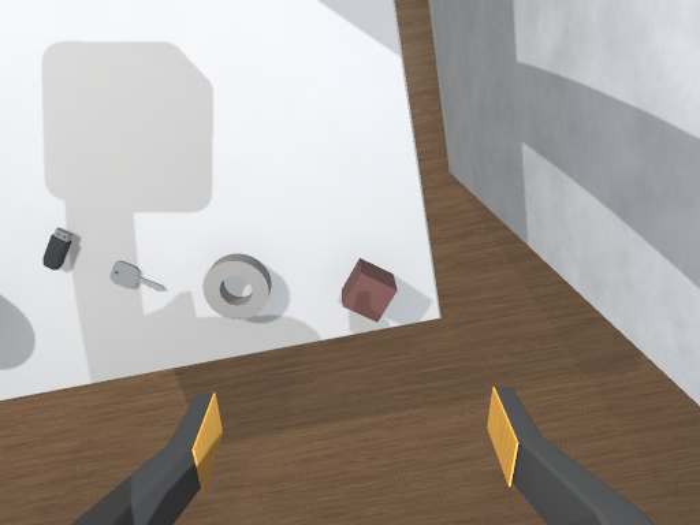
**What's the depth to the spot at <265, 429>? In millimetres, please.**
1392 millimetres

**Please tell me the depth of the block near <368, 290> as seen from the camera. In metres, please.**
0.441 metres

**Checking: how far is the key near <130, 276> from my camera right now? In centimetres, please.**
46.9 centimetres

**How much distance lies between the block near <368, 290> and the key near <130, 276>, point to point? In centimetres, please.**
23.9 centimetres

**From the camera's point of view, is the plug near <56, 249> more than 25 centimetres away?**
yes

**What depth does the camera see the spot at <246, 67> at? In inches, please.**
15.8 inches

